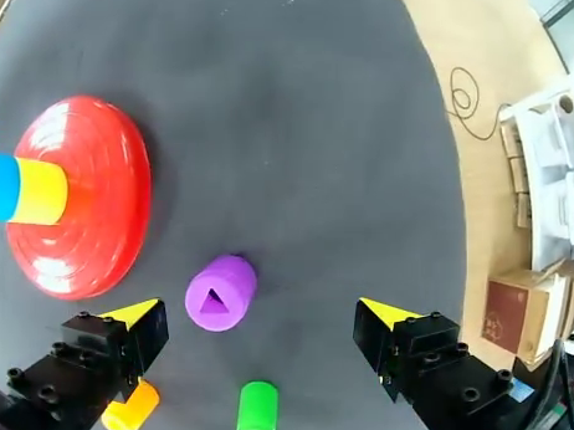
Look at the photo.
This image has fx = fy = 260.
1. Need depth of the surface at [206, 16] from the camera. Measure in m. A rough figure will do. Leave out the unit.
0.17
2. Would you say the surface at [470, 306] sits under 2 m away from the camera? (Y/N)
Y
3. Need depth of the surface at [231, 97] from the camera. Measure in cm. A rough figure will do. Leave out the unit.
17
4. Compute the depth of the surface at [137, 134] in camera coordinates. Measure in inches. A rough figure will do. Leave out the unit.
7
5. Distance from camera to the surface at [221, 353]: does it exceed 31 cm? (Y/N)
N
